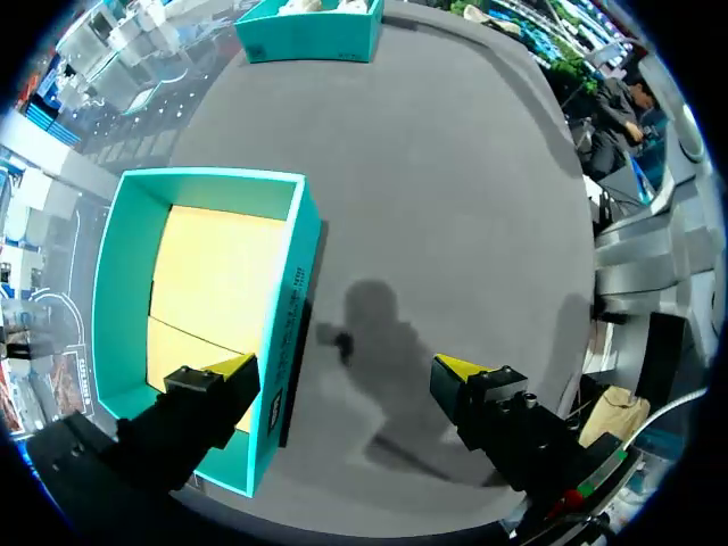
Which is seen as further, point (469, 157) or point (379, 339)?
point (469, 157)

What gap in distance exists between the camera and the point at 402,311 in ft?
1.100

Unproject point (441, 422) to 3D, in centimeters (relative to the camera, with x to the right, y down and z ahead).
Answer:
(13.8, 24.4, 31.8)

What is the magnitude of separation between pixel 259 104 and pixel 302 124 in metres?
0.122

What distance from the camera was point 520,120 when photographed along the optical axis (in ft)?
1.279

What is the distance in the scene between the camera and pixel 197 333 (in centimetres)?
31.4

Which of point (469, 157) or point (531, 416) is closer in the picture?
point (531, 416)

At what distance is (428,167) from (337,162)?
0.150 metres

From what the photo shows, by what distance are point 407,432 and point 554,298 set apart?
0.362 meters

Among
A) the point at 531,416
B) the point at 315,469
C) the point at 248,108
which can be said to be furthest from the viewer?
the point at 248,108

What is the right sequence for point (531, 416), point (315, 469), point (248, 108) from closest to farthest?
point (531, 416) → point (315, 469) → point (248, 108)

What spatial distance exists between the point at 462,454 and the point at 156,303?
61.0 centimetres

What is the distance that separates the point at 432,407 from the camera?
32.1 centimetres

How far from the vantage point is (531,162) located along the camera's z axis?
1.231 ft

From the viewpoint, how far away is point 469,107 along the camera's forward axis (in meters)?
0.384

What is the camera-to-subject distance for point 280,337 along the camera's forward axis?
8.76 inches

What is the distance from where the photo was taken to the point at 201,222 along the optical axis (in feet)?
1.092

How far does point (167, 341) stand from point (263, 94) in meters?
0.509

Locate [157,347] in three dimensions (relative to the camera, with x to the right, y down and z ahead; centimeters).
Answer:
(-35.7, 13.5, 30.5)

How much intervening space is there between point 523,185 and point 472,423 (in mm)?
470

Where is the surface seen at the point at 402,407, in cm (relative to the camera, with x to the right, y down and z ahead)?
(6.9, 20.6, 32.0)

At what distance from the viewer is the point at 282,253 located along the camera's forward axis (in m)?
0.198
